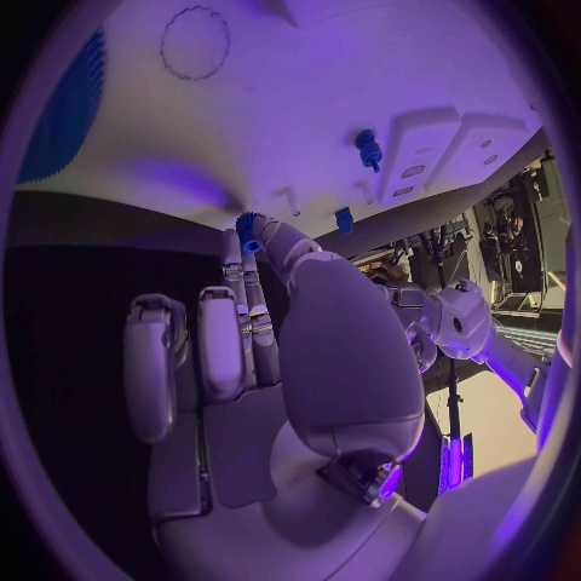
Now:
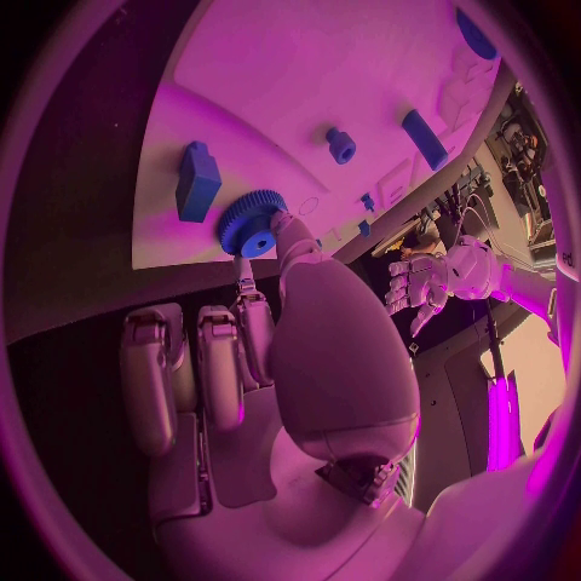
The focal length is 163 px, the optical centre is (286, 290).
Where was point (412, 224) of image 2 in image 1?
[384, 253]
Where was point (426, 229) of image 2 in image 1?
[398, 262]
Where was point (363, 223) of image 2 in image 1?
[345, 211]
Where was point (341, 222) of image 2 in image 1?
[307, 181]
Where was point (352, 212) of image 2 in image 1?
[332, 169]
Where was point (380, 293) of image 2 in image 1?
hidden
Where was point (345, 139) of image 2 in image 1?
moved
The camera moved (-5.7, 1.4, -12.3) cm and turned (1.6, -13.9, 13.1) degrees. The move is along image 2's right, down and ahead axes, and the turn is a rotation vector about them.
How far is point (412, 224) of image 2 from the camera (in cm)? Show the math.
Match in image 1: (384, 253)
Lens distortion: too large to triangulate
Depth ≈ 123.3 cm
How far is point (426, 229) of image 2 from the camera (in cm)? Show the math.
Match in image 1: (398, 262)
Lens distortion: too large to triangulate
Depth ≈ 118.6 cm
